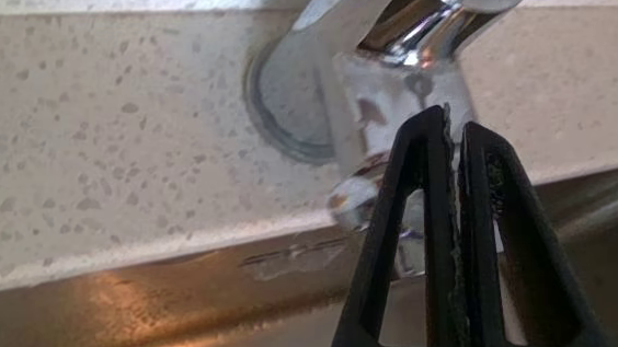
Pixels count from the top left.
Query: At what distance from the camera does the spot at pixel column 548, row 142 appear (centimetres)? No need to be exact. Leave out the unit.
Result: 34
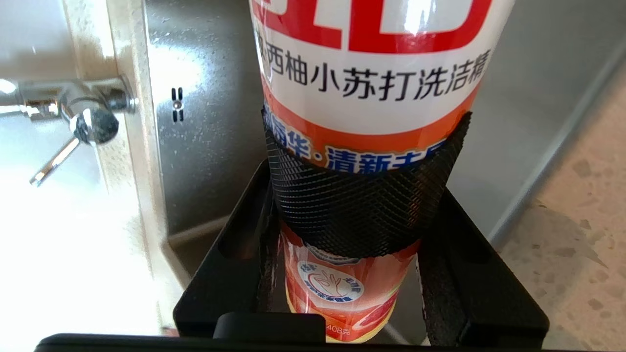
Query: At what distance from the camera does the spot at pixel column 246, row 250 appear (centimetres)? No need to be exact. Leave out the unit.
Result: 9
